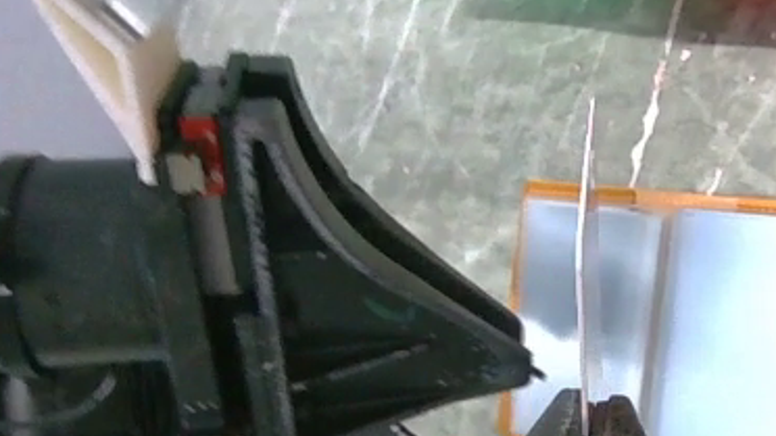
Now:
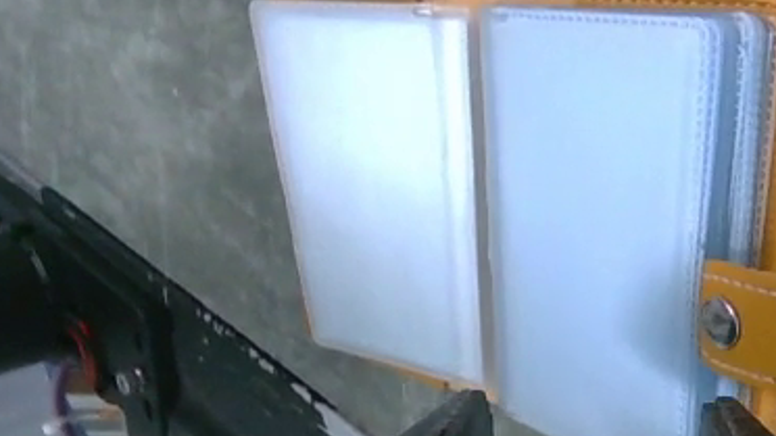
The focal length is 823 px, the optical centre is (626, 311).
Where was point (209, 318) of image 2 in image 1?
[397, 429]
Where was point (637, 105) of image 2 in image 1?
[774, 271]
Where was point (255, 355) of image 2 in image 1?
out of view
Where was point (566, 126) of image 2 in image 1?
[724, 283]
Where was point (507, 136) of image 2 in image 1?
[681, 290]
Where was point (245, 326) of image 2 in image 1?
[427, 435]
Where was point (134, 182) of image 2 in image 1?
hidden
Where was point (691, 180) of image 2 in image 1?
out of view
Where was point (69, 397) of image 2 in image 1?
out of view
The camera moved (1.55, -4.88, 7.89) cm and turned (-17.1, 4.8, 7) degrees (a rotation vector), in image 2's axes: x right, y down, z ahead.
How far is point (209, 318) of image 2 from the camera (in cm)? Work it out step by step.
In image 1: (397, 429)
Lens distortion: small
Without the rotation = (397, 429) rotated by (17.1, -4.8, -7) degrees = (323, 214)
Shift in x = 323 - 209 = 114 px
Pixels from centre = 323 - 626 = -303 px
Depth = (focal length * move right - pixels from centre * move ahead) / shift = (823 * 1.55 - (-303) * 7.89) / 114 = (1275.65 - (-2390.67)) / 114 = 3666.32 / 114 = 32.2 cm
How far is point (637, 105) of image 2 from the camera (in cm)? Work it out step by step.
In image 1: (774, 271)
Lens distortion: small
Without the rotation = (774, 271) rotated by (17.1, -4.8, -7) degrees = (689, 1)
Shift in y = 1 - 105 = -104 px
Pixels from centre = 1 - 311 = -310 px
Depth = (focal length * move down - pixels from centre * move ahead) / shift = (823 * (-4.88) - (-310) * 7.89) / (-104) = (-4016.24 - (-2445.9)) / (-104) = -1570.34 / (-104) = 15.1 cm
